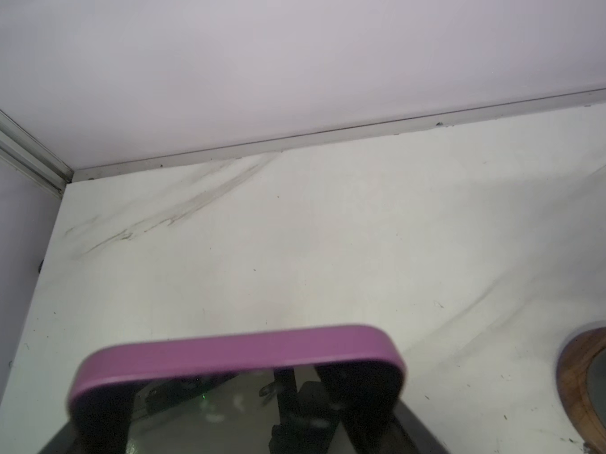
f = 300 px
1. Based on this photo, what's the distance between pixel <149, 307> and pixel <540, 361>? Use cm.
Straight line: 34.0cm.
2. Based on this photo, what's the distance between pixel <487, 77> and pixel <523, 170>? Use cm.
Straight line: 9.9cm.
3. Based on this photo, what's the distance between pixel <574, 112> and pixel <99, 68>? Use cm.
Straight line: 48.2cm.
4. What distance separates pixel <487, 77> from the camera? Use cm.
That's 35.2cm.
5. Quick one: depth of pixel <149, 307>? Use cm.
Close to 30.1cm.
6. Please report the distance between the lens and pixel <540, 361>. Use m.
Approximately 0.266m.
